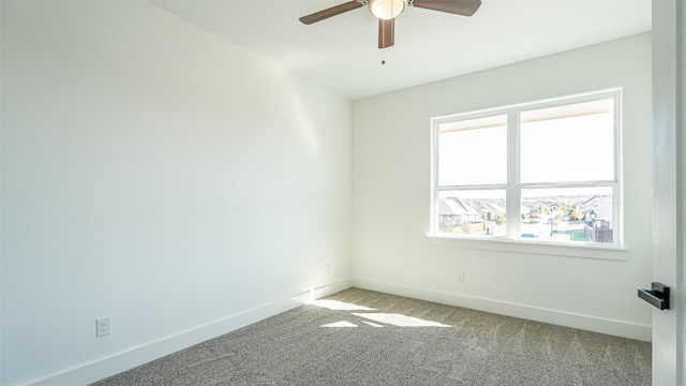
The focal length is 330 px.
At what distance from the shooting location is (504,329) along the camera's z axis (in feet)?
10.3

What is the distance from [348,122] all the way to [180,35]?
2.51 m

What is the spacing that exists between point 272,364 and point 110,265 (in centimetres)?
136

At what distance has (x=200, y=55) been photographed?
2.86 meters

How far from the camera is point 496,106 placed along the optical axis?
11.9ft

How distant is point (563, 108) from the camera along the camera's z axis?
11.0 feet

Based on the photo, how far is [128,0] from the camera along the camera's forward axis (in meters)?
2.39

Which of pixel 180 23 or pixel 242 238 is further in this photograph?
pixel 242 238

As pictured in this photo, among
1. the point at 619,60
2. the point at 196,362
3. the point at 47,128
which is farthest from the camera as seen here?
the point at 619,60

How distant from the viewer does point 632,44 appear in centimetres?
292

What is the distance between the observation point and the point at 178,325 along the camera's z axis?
270 centimetres

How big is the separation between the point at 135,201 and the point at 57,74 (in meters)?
0.93

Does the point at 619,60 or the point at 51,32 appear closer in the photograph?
the point at 51,32

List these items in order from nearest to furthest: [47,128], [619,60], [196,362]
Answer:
[47,128] → [196,362] → [619,60]

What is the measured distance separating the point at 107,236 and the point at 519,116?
3931 millimetres

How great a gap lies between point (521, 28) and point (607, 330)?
281 centimetres

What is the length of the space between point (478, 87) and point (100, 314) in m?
4.08

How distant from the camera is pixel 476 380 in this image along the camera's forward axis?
2.27 metres

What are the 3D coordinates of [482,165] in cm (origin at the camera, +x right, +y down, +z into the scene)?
(162, -32, 381)

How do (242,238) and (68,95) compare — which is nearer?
(68,95)

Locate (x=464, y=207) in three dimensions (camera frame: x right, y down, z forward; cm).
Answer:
(146, 17, 394)

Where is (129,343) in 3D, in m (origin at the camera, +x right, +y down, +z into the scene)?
(-1.55, 1.09, 2.38)

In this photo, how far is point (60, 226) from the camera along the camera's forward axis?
6.84ft
